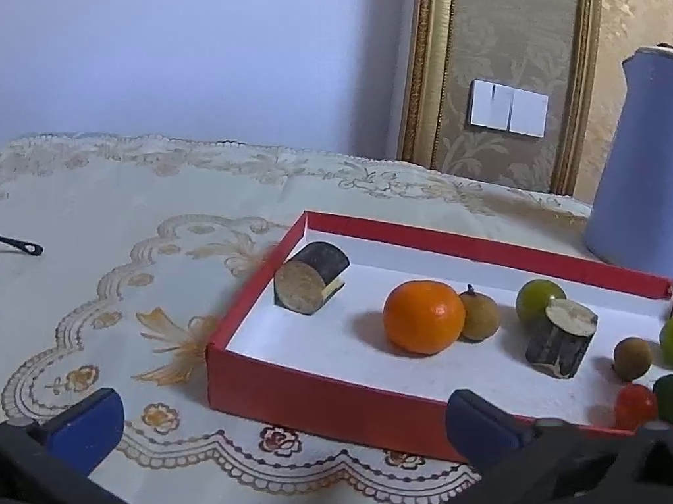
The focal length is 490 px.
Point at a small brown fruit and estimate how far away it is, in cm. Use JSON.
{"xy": [481, 313], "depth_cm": 26.3}
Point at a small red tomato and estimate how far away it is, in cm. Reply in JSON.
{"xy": [636, 405], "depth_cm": 19.8}
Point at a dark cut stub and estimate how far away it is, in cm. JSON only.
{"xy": [562, 339], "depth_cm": 23.6}
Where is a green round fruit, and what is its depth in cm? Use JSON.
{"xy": [540, 302], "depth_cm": 27.0}
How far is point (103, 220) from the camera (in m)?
0.402
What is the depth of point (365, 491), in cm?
17.5
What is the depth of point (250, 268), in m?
0.338
